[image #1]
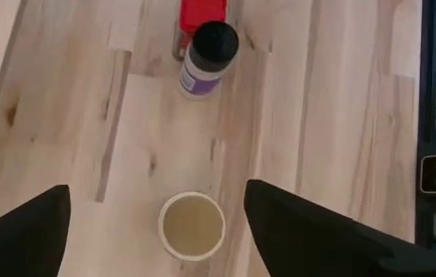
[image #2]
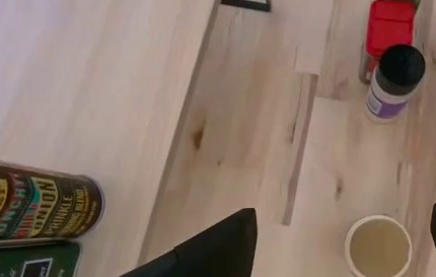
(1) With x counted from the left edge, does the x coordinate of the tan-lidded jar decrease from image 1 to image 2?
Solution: No.
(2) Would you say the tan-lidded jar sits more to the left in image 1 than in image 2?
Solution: Yes.
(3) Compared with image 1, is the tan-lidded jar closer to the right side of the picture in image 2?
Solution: Yes.
